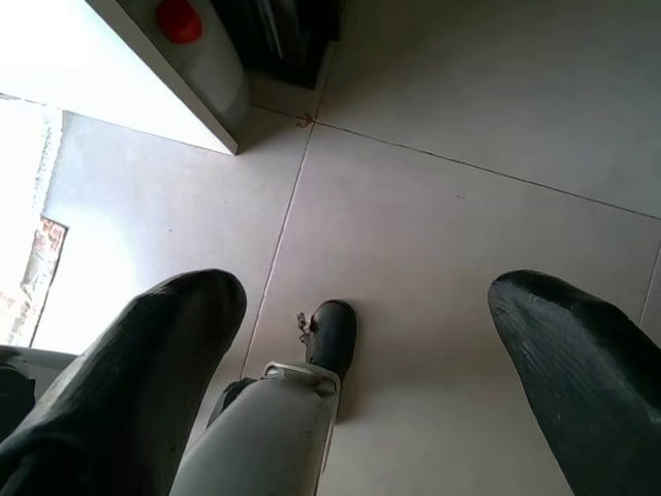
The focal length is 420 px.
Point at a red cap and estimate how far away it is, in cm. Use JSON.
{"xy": [181, 20], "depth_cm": 44.3}
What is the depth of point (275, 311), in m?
0.689
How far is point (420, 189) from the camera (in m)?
0.695
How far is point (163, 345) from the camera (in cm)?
6.6
